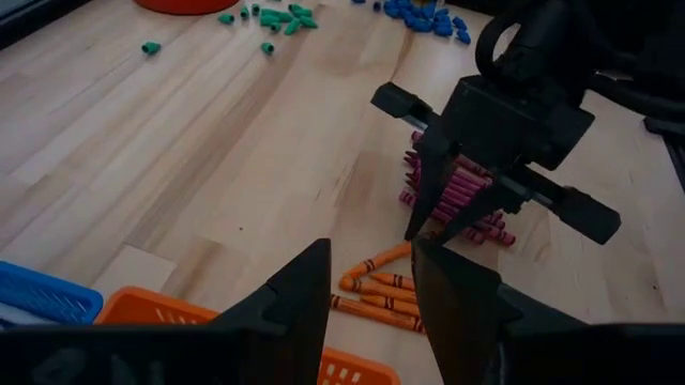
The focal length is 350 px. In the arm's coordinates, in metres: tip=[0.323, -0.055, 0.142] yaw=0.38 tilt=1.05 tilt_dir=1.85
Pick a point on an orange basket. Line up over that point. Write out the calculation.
Orange basket: at (136, 306)
Going straight down, the gripper lands at: (335, 344)
Error right in the image ≈ -0.105 m
Error up in the image ≈ 0.016 m
Image right, in the arm's axes = (cos(yaw), sin(yaw)) = (cos(0.38), sin(0.38)) = (0.929, 0.371)
Image up, in the arm's axes = (-sin(yaw), cos(yaw)) = (-0.371, 0.929)
Move = error right × image right + error up × image up = -0.105 × (0.929, 0.371) + 0.016 × (-0.371, 0.929) = (-0.103, -0.024) m
Target = tip + move = (0.323, -0.055) + (-0.103, -0.024) = (0.220, -0.079) m
Length of the move = √((-0.103)² + (-0.024)²) = 0.106 m
Lined up to begin with (within 0.02 m)? 0.106 ≥ 0.02, so no
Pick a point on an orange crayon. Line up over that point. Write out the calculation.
Orange crayon: at (346, 305)
Going straight down, the gripper lands at: (335, 344)
Error right in the image ≈ 0.014 m
Error up in the image ≈ 0.042 m
Image right, in the arm's axes = (cos(yaw), sin(yaw)) = (cos(0.38), sin(0.38)) = (0.929, 0.371)
Image up, in the arm's axes = (-sin(yaw), cos(yaw)) = (-0.371, 0.929)
Move = error right × image right + error up × image up = 0.014 × (0.929, 0.371) + 0.042 × (-0.371, 0.929) = (-0.003, 0.044) m
Target = tip + move = (0.323, -0.055) + (-0.003, 0.044) = (0.320, -0.011) m
Length of the move = √((-0.003)² + 0.044²) = 0.044 m
Lined up to begin with (within 0.02 m)? 0.044 ≥ 0.02, so no
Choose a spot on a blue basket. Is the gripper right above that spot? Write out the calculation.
Blue basket: at (54, 298)
Going straight down, the gripper lands at: (335, 344)
Error right in the image ≈ -0.156 m
Error up in the image ≈ 0.022 m
Image right, in the arm's axes = (cos(yaw), sin(yaw)) = (cos(0.38), sin(0.38)) = (0.929, 0.371)
Image up, in the arm's axes = (-sin(yaw), cos(yaw)) = (-0.371, 0.929)
Move = error right × image right + error up × image up = -0.156 × (0.929, 0.371) + 0.022 × (-0.371, 0.929) = (-0.153, -0.037) m
Target = tip + move = (0.323, -0.055) + (-0.153, -0.037) = (0.170, -0.092) m
Length of the move = √((-0.153)² + (-0.037)²) = 0.157 m
Lined up (within 0.02 m)? 0.157 ≥ 0.02, so no
